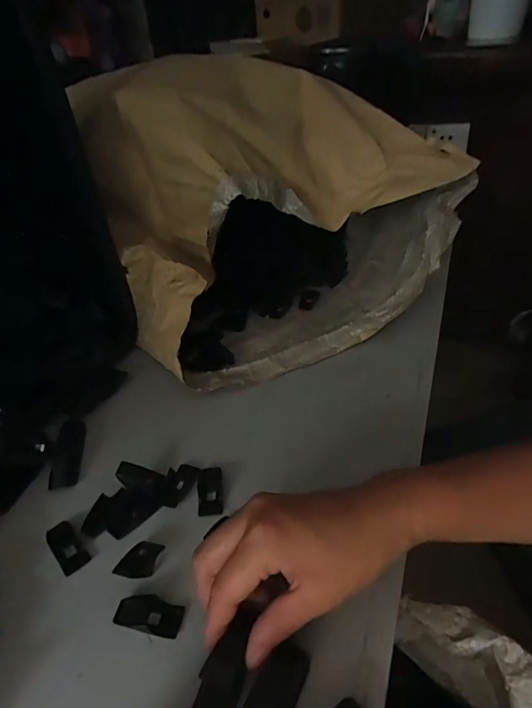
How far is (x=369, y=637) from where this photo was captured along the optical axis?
0.266 metres

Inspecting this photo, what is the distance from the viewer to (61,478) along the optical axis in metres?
0.358

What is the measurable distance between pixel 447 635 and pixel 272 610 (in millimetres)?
150

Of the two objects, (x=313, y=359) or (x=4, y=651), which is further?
(x=313, y=359)

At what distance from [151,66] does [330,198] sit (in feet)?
0.693

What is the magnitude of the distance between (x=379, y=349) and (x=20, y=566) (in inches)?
14.19

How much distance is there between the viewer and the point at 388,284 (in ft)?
1.693

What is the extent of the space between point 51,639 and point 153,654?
0.067 m

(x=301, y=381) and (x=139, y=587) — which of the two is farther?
(x=301, y=381)

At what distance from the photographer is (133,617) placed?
0.272 metres

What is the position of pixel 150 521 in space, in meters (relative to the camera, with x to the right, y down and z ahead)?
(-0.085, 0.123, 0.325)

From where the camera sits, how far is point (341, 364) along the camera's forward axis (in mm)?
456

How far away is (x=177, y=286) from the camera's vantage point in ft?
1.382

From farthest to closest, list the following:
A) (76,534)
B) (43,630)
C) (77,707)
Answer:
(76,534)
(43,630)
(77,707)

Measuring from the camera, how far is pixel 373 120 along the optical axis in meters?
0.477

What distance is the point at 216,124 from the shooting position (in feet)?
1.344

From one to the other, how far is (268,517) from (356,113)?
443mm

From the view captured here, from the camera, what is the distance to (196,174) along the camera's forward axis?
389mm

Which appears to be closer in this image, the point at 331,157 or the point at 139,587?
the point at 139,587

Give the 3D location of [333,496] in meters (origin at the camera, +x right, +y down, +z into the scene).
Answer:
(0.039, 0.082, 0.255)

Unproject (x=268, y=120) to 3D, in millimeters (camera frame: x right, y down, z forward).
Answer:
(2, -246, 465)

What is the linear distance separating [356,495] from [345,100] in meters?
0.432

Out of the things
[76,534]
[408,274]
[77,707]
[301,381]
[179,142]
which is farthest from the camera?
[408,274]
